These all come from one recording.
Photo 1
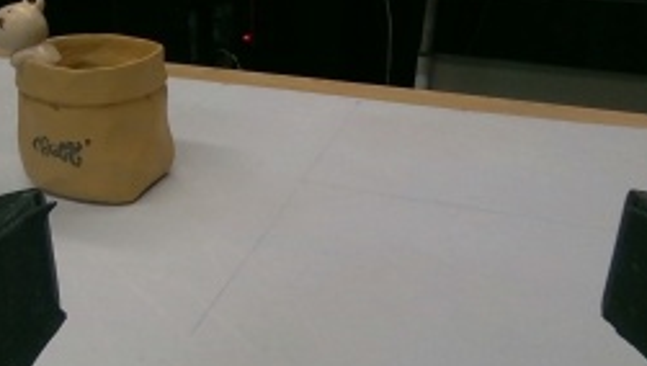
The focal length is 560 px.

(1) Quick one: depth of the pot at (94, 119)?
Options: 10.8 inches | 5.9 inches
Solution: 10.8 inches
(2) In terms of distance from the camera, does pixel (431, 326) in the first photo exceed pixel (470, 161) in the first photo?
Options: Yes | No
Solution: No
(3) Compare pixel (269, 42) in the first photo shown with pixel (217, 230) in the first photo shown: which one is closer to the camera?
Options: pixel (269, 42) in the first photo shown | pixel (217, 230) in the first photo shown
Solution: pixel (217, 230) in the first photo shown
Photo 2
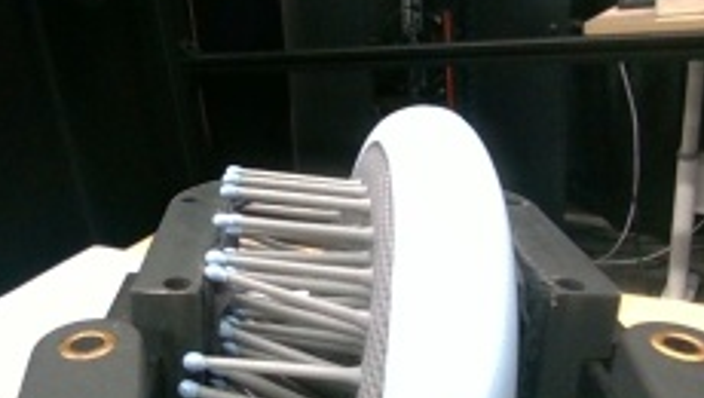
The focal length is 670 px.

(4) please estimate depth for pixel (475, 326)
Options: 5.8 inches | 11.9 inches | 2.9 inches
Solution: 2.9 inches
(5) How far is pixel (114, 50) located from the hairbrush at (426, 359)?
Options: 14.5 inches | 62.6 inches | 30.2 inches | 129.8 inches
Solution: 62.6 inches
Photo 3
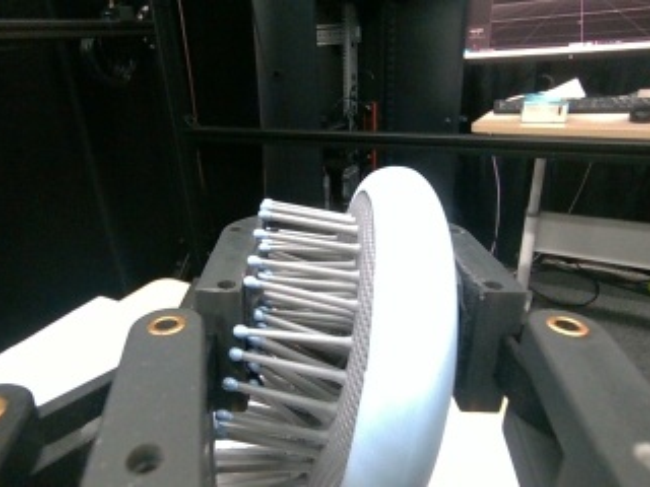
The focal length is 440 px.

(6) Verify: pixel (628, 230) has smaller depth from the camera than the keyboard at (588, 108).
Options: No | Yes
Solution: No
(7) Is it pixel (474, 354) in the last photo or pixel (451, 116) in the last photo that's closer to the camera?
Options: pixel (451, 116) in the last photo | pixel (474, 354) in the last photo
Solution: pixel (474, 354) in the last photo
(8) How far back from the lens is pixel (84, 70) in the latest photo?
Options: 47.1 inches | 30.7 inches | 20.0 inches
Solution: 47.1 inches
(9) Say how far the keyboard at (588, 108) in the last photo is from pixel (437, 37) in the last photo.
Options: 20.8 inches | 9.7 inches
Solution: 20.8 inches
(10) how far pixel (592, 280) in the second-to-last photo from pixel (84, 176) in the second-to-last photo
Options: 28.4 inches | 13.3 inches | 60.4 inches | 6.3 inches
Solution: 60.4 inches
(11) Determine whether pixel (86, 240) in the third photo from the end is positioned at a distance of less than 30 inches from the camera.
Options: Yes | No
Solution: Yes
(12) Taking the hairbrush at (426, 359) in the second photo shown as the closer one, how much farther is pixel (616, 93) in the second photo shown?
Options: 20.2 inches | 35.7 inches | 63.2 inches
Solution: 63.2 inches
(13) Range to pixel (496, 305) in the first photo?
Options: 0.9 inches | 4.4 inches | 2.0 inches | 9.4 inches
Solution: 9.4 inches
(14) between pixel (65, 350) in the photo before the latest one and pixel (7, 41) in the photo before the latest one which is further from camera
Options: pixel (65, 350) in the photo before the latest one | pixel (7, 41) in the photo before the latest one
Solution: pixel (7, 41) in the photo before the latest one
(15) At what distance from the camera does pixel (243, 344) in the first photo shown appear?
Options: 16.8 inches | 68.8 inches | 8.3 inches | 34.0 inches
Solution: 8.3 inches
